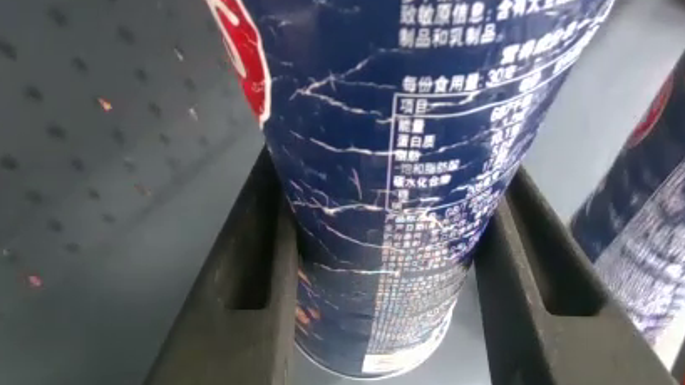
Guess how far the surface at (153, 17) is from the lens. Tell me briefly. 10.4 in or so.
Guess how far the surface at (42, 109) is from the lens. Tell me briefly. 9.5 in or so.
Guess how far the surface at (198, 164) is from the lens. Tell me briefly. 13.8 in or so.
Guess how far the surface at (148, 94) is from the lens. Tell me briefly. 11.3 in or so.
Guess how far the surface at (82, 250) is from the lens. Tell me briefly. 12.0 in or so.
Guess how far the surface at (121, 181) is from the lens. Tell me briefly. 11.9 in or so.
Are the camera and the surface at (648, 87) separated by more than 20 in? no
